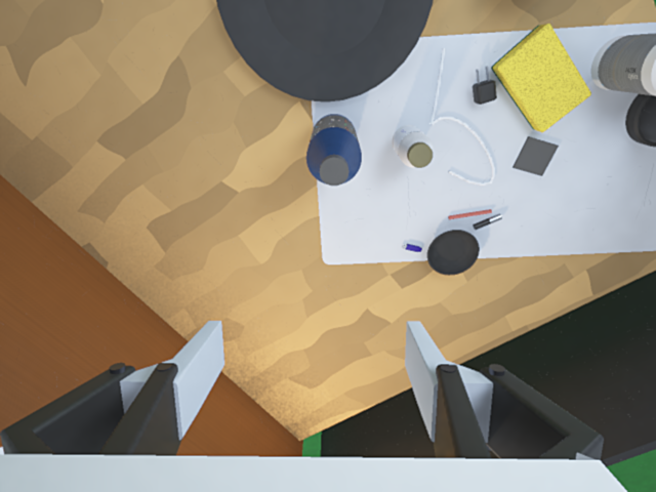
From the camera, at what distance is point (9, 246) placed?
541 mm

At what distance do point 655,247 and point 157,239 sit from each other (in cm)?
82.8

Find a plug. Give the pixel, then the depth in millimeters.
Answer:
(484, 89), 501 millimeters

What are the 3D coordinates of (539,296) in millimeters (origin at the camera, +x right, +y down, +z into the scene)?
(377, 90, 677)

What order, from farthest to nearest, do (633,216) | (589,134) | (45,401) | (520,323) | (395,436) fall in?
(395,436)
(520,323)
(633,216)
(589,134)
(45,401)

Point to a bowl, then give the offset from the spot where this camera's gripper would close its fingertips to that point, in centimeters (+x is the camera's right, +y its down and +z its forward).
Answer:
(453, 252), offset (21.6, -3.1, 47.0)

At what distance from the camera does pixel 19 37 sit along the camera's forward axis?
504mm

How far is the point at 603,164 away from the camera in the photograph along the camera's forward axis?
56.9 cm

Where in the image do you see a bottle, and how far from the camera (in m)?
(333, 148), 0.407 m

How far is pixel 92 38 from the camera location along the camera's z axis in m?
0.50

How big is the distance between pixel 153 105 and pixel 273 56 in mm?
187

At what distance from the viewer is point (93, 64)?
1.698 ft

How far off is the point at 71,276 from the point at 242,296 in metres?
0.27

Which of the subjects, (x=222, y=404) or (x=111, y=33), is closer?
(x=111, y=33)

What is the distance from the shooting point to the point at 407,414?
865 mm

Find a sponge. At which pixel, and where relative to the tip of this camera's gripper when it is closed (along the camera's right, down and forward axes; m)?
(541, 78), offset (0.283, -0.259, 0.328)

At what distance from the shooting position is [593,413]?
63.8 cm

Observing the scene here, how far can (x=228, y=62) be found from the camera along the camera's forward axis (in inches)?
20.25

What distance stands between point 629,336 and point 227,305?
74.0 centimetres

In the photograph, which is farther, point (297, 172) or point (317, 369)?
point (317, 369)

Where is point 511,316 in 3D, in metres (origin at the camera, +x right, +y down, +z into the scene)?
(0.337, 0.129, 0.697)
